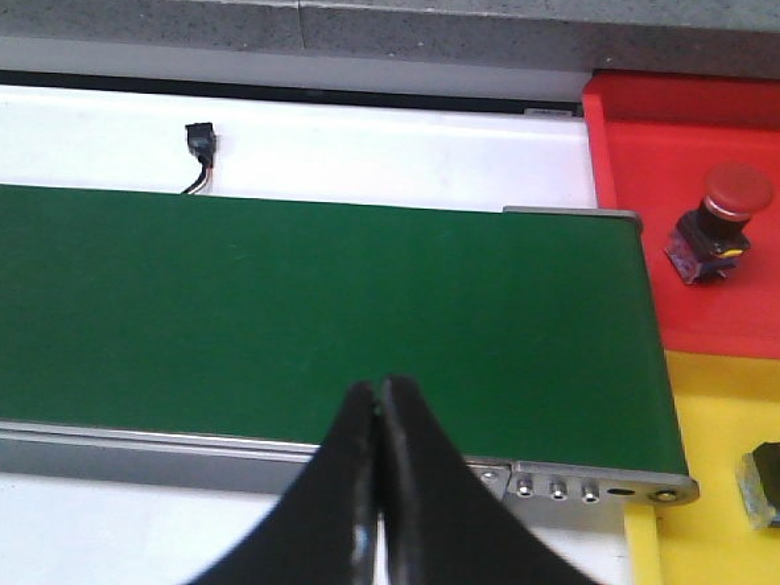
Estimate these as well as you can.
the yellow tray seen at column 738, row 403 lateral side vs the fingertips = Right.
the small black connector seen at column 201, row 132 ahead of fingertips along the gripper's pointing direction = 16.2 inches.
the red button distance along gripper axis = 10.5 inches.
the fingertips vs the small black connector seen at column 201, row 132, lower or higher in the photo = Lower.
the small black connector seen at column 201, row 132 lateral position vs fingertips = 5.7 inches to the left.
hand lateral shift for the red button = 8.0 inches to the right.
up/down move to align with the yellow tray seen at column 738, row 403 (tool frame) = 5.5 inches down.
